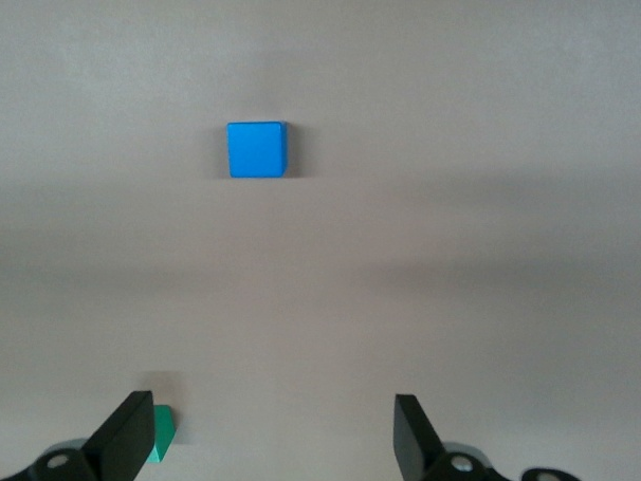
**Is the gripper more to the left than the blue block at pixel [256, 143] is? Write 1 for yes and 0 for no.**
0

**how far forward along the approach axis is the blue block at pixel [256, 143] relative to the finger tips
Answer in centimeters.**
Approximately 21.8 centimeters.

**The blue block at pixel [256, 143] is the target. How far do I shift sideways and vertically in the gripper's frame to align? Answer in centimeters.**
Left 3.0 centimeters, up 13.5 centimeters.

